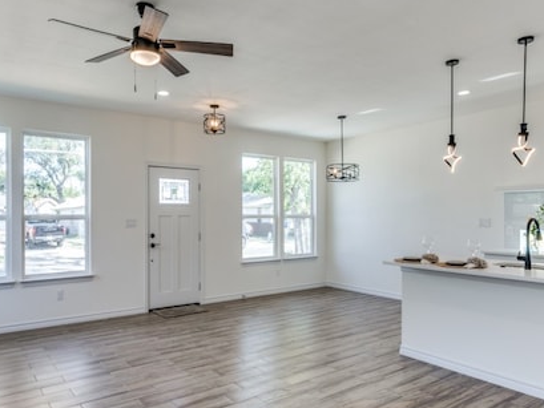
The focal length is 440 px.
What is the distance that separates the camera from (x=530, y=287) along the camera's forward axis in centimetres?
345

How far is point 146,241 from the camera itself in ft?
20.7

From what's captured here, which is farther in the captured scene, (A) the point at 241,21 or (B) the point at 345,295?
(B) the point at 345,295

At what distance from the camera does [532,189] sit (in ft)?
17.7

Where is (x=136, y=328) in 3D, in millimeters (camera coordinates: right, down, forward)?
(-1672, 1541, 5402)

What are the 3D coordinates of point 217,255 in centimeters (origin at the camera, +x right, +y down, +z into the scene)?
(-88, 83, 704)

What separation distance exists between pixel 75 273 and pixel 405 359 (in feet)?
13.7

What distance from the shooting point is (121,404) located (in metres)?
3.26

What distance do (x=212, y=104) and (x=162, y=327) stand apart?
287 centimetres

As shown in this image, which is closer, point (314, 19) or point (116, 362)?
point (314, 19)

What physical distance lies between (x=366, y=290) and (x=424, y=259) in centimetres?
352

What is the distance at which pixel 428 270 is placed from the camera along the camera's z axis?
414 centimetres

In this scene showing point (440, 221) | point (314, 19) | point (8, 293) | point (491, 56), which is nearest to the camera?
point (314, 19)

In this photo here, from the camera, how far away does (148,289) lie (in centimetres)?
633

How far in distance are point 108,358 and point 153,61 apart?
294 centimetres

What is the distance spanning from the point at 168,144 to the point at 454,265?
4.32 meters

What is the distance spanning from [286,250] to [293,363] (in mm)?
3887

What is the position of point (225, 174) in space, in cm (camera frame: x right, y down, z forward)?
(-76, -47, 714)

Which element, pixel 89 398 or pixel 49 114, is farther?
pixel 49 114

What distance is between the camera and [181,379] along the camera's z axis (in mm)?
3750

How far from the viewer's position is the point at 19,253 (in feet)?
17.4

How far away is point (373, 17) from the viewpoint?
10.3 ft

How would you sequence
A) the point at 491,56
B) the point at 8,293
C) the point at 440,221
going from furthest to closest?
1. the point at 440,221
2. the point at 8,293
3. the point at 491,56
